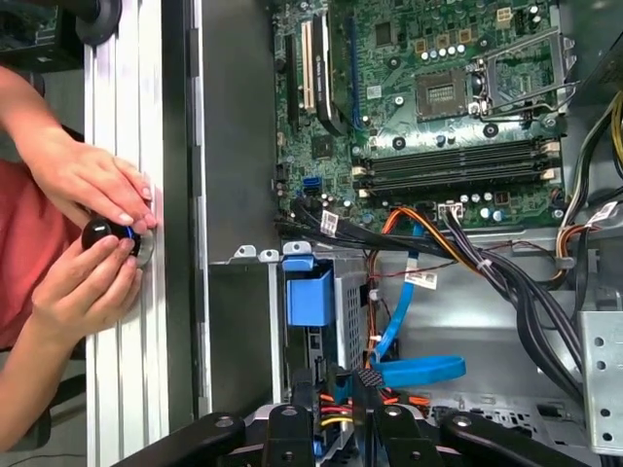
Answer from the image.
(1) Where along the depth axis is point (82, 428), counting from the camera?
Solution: approximately 1418 mm
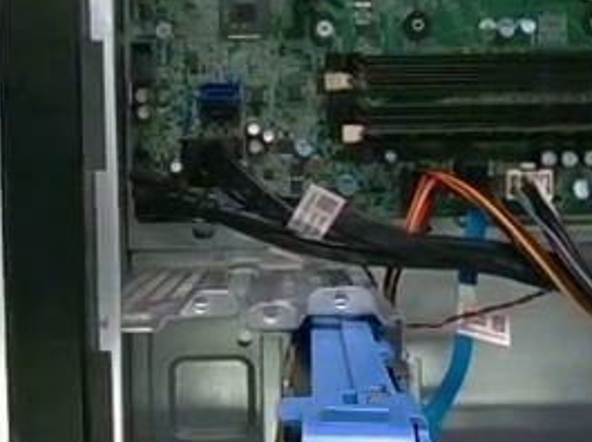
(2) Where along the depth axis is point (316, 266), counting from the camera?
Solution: approximately 331 mm
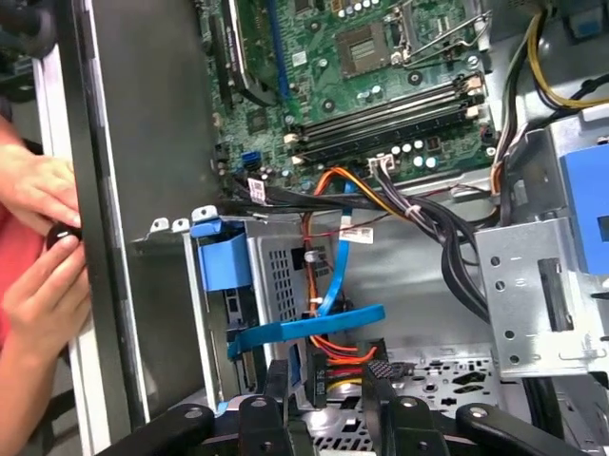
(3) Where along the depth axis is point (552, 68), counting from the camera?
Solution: approximately 276 mm
